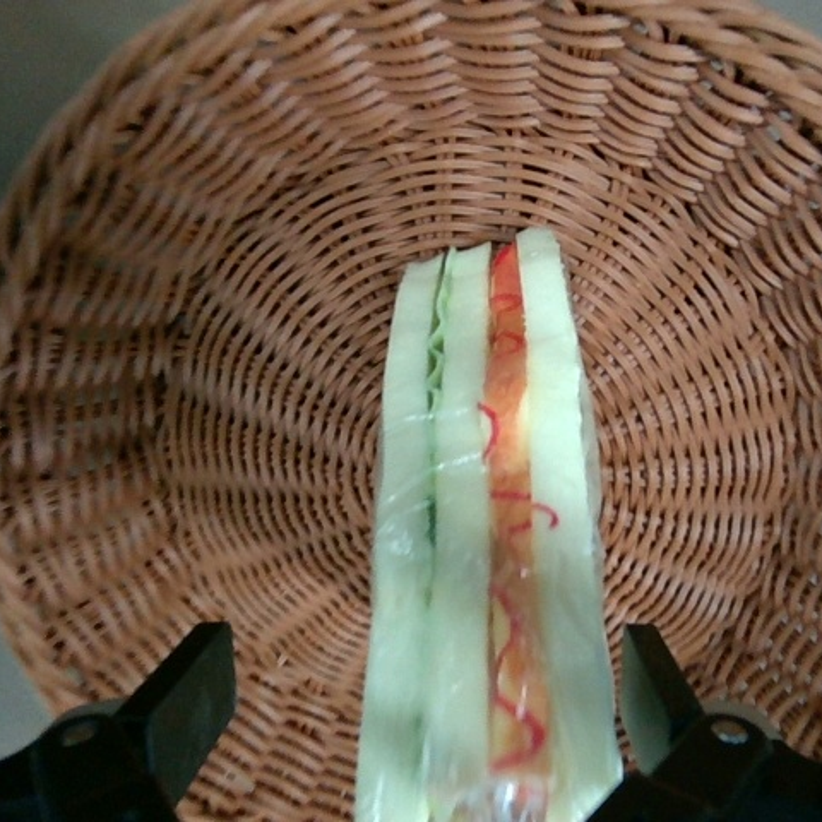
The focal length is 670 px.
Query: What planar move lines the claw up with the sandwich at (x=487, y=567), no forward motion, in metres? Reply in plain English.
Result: Jog 0.013 m right and 0.025 m up.
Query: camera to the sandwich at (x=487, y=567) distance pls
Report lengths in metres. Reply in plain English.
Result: 0.140 m, roughly.
